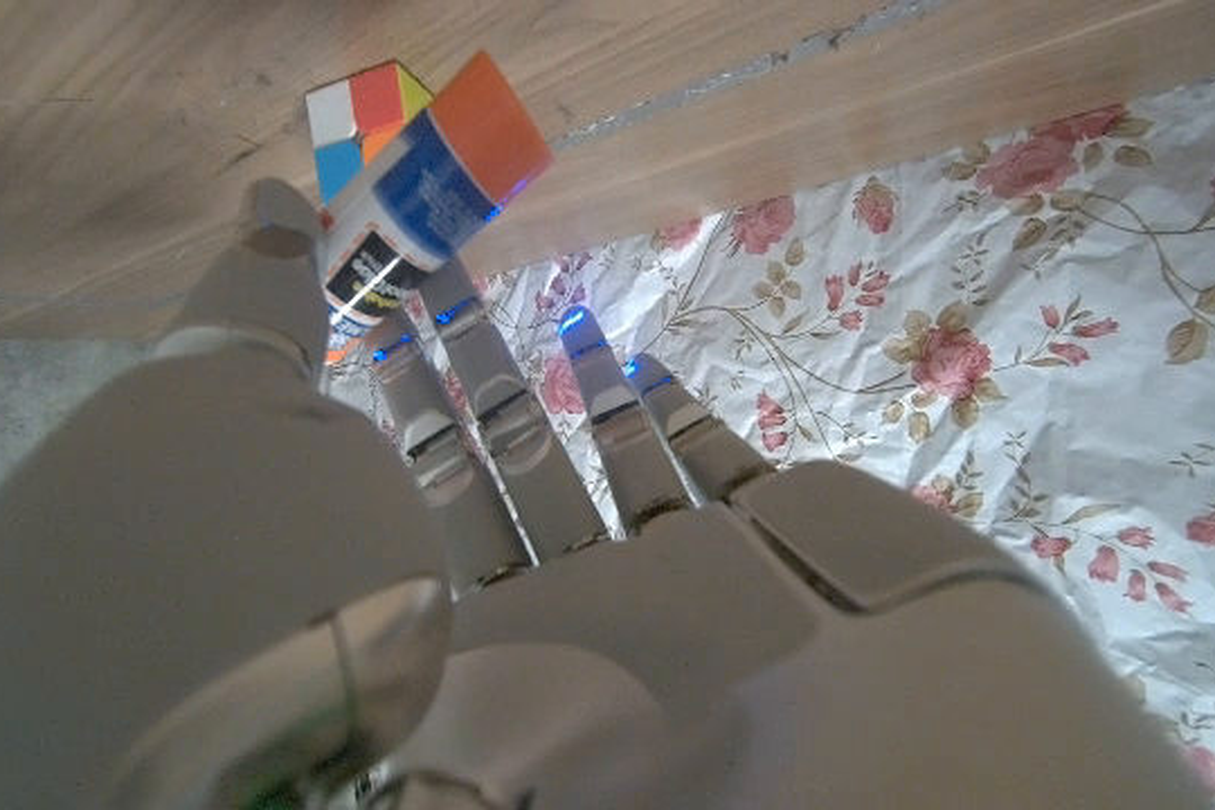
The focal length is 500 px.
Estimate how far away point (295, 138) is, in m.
0.264
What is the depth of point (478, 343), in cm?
13.3
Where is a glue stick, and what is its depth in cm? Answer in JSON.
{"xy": [453, 169], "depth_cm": 10.8}
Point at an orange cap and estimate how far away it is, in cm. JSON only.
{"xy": [482, 120], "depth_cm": 10.6}
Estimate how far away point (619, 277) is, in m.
0.583
